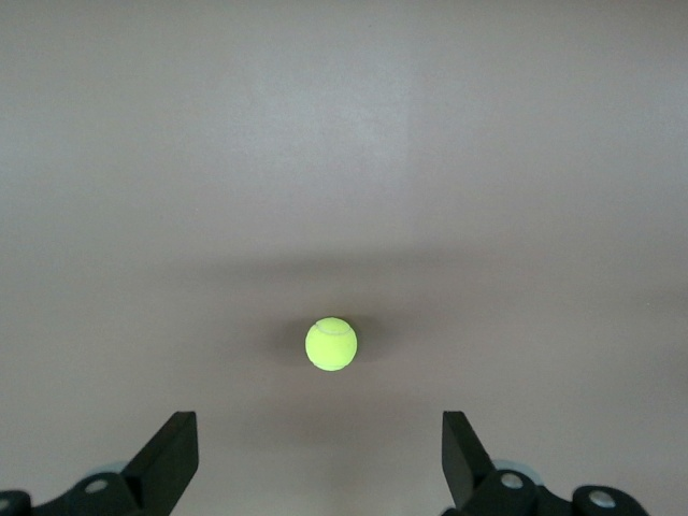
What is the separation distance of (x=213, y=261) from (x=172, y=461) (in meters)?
0.408

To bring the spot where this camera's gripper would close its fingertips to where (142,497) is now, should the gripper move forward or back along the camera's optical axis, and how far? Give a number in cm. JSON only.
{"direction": "back", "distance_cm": 5.1}

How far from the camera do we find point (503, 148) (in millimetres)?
493

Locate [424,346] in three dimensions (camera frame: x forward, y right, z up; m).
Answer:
(0.546, 0.101, -0.110)

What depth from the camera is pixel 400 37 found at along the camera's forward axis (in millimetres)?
464

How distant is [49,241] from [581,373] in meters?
0.703

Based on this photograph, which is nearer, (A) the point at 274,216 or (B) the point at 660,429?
(A) the point at 274,216

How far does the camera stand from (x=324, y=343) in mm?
481

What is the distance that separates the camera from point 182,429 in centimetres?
13.9

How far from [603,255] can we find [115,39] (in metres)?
0.632

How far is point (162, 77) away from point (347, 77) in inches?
8.25

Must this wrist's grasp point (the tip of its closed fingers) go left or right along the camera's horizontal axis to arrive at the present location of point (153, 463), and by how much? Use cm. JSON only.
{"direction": "left", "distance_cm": 4.5}

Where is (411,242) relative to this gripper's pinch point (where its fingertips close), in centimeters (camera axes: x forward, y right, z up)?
(35.2, 8.9, 8.7)

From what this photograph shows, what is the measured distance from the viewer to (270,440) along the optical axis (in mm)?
570

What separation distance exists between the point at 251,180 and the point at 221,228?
0.069 metres

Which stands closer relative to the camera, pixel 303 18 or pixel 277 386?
pixel 303 18

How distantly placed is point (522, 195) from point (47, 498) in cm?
75.8

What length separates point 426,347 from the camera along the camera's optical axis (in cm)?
54.7

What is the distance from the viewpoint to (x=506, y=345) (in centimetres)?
54.7

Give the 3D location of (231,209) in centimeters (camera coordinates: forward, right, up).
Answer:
(50.4, -14.0, 6.5)

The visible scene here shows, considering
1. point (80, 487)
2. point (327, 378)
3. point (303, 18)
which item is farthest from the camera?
point (327, 378)

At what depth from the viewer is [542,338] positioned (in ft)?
1.791

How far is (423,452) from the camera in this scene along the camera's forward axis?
580 millimetres

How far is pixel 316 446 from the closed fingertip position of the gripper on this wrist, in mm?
453

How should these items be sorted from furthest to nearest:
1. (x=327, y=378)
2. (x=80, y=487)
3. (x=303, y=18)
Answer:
1. (x=327, y=378)
2. (x=303, y=18)
3. (x=80, y=487)

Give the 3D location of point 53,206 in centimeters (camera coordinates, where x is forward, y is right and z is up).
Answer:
(49.6, -35.3, 6.7)
